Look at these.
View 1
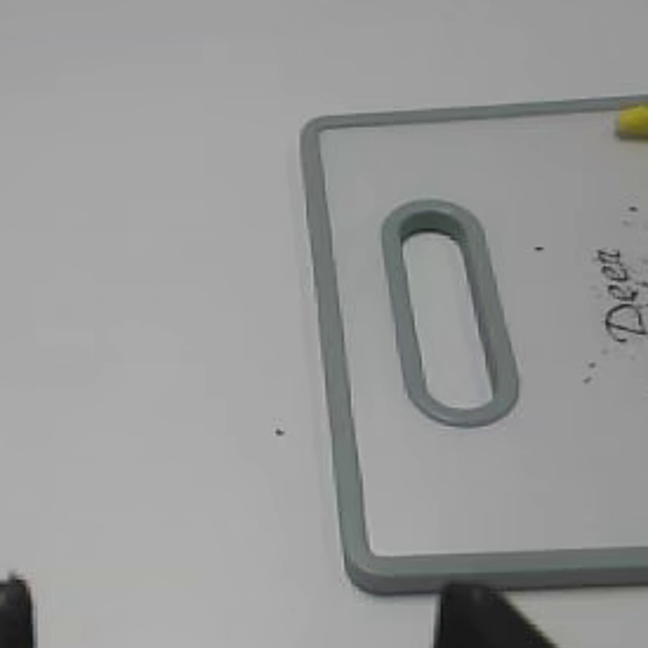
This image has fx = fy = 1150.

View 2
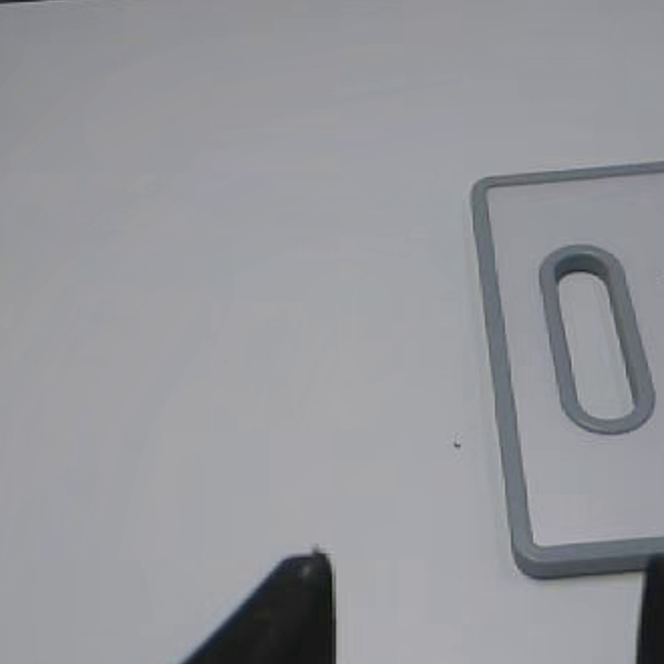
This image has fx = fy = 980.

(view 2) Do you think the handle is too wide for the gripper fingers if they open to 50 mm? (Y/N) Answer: N
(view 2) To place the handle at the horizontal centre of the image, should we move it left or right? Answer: left
